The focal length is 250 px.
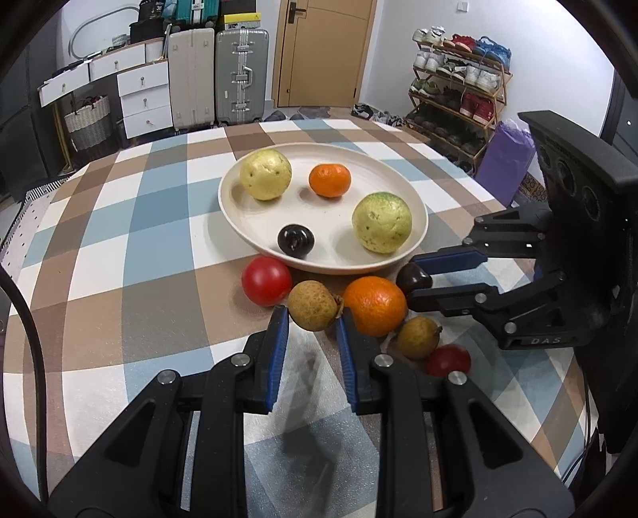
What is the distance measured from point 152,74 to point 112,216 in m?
1.748

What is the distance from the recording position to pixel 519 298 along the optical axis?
0.331 feet

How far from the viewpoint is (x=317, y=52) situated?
6.114 ft

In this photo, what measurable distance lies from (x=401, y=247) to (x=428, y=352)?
0.118 metres

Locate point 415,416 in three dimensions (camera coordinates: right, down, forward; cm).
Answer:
(2.8, 4.5, 5.0)

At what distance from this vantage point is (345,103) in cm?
244.2

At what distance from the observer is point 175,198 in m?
0.267

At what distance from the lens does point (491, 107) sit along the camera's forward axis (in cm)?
111.7

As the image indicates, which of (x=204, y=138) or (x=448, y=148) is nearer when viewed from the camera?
(x=204, y=138)

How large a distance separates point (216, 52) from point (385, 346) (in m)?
1.945

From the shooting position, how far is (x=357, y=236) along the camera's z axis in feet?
0.725

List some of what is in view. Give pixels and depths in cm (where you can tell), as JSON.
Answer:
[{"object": "checked tabletop", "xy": [120, 255], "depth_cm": 19.7}, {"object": "brown longan", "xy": [313, 305], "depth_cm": 12.1}, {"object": "plate", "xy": [239, 223]}]

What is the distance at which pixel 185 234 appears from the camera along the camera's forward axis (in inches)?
8.97

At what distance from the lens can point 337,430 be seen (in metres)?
0.126

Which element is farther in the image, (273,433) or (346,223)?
(346,223)

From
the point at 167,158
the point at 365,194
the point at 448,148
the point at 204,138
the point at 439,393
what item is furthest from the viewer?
the point at 448,148

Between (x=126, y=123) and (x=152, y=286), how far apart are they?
199.2 cm

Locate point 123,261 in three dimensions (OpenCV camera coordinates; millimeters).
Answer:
(-190, 12, 193)
